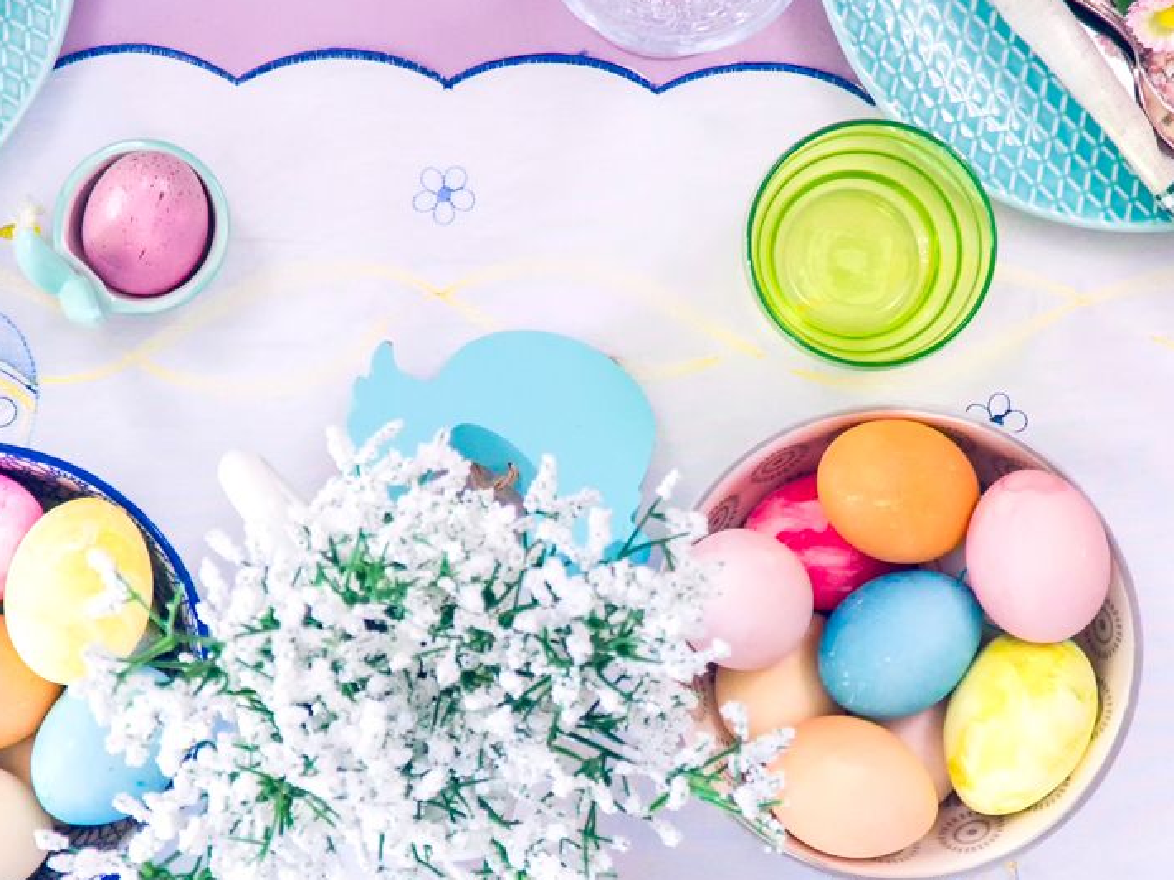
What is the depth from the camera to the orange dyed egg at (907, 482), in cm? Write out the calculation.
Edges: (817, 491), (980, 491)
True size across the line of sight ≈ 8.2 cm
Apparent size = 980 - 817 = 163 px
Focal length ≈ 1780 px
Distance from the camera = focal length * true size / apparent size = 1780 * 8.2 / 163 = 89.5 cm
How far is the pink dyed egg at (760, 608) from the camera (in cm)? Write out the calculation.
Edges: (744, 528), (744, 671)
True size across the line of sight ≈ 7.1 cm
Apparent size = 671 - 528 = 143 px
Distance from the camera = focal length * true size / apparent size = 1780 * 7.1 / 143 = 88.4 cm
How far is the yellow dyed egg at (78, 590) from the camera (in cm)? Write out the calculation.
Edges: (72, 499), (70, 684)
True size across the line of sight ≈ 9.3 cm
Apparent size = sqrt((72 - 70)^2 + (684 - 499)^2) = 185 px
Distance from the camera = focal length * true size / apparent size = 1780 * 9.3 / 185 = 89.5 cm
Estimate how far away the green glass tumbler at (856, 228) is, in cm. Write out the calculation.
Edges: (874, 117), (874, 370)
True size across the line of sight ≈ 14.2 cm
Apparent size = 370 - 117 = 253 px
Distance from the camera = focal length * true size / apparent size = 1780 * 14.2 / 253 = 99.9 cm
